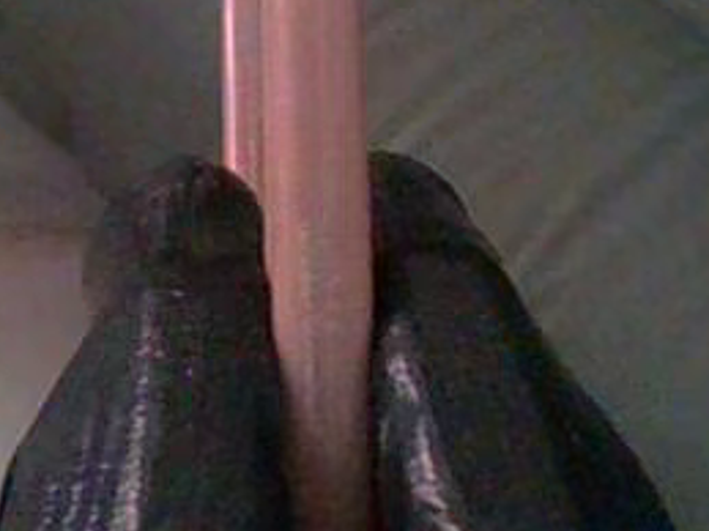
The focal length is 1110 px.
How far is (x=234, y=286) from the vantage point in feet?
0.23

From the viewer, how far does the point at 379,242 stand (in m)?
0.07

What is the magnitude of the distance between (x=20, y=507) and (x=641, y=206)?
1.388ft

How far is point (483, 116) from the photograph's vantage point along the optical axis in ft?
1.55

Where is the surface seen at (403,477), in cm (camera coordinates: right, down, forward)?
(0.2, 1.1, 6.3)

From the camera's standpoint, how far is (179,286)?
0.220 feet

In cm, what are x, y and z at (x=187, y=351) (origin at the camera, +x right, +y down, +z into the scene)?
(-1.0, 0.5, 6.3)

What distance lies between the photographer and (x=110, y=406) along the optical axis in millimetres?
61

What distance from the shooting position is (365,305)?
6.9 cm

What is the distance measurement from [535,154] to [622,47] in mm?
80

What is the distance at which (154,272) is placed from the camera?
6.8 cm

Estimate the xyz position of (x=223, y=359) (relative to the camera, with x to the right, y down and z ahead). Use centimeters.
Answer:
(-0.8, 0.5, 6.4)

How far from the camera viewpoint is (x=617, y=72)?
49.7 cm

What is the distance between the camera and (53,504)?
0.06 meters
